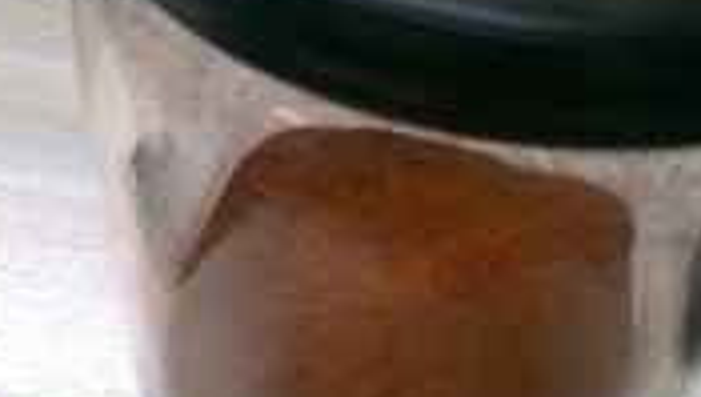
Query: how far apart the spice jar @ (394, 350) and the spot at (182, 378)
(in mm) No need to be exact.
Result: 31
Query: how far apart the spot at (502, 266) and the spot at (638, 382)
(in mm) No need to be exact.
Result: 27
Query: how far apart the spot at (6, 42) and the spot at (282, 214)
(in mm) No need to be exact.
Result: 223
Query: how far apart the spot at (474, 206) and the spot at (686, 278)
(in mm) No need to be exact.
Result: 22
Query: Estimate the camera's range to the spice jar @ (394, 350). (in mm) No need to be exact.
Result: 84
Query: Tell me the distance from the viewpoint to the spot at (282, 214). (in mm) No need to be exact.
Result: 75
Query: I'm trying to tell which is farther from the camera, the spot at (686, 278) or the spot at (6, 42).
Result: spot at (6, 42)
